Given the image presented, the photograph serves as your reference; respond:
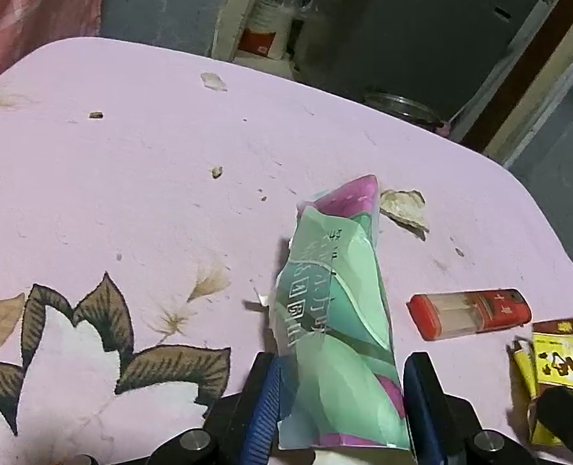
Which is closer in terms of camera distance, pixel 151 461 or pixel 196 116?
pixel 151 461

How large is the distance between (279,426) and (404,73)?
1.194 m

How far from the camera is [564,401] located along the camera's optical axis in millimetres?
119

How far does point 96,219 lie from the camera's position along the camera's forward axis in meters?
0.155

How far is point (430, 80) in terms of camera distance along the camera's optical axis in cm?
113.1

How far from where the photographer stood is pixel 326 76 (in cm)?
117.5

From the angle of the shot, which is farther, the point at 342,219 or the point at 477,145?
the point at 477,145

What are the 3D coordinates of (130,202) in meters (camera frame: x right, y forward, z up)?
(-0.069, 0.167, 0.014)

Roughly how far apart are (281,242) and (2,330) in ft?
0.401

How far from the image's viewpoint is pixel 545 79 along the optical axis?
0.758 meters

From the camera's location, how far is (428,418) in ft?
0.259

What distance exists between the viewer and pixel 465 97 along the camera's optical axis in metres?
1.179

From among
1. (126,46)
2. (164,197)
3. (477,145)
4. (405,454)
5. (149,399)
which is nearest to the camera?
(405,454)

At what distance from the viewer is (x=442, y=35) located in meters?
1.021

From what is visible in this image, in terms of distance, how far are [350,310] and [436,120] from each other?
104.3 centimetres

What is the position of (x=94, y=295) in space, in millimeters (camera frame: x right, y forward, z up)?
(-69, 131, -21)

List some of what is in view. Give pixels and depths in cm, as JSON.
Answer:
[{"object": "green wrapper", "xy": [336, 317], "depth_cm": 10.6}]

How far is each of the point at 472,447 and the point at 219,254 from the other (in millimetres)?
122
